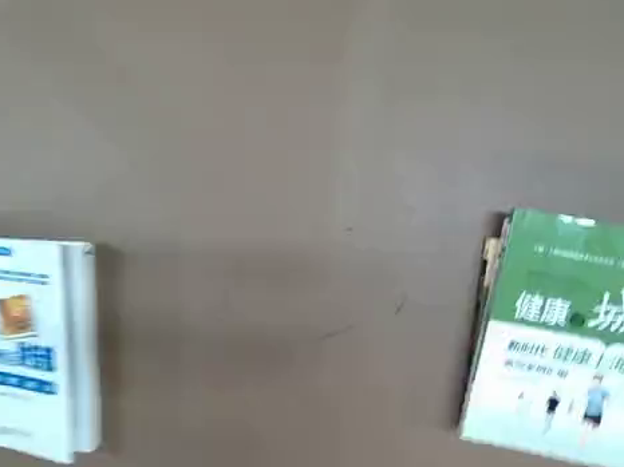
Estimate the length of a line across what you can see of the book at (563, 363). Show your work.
Actual span ≈ 24.0 cm
Opposite edges: (544, 453), (594, 221)
Span in pixels = √((594 − 544)² + (453 − 221)²) = 237 px
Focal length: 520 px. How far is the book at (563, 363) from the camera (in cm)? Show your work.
Depth = focal length × actual span / span in pixels = 520 × 24.0 / 237 = 52.7 cm
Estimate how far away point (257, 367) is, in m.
0.58
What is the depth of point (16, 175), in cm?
56.9
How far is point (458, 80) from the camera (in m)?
0.52
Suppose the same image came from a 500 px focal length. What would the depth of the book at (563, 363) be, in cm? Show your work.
Depth = focal length × actual span / span in pixels = 500 × 24.0 / 237 = 50.6 cm
